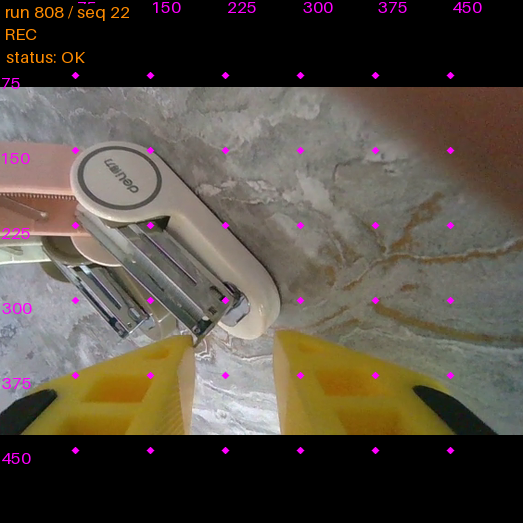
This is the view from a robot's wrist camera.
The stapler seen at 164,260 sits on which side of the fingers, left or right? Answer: left
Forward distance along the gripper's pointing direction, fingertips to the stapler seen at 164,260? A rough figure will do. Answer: 11 millimetres
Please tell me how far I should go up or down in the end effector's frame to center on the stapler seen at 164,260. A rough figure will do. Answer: up: 20 millimetres
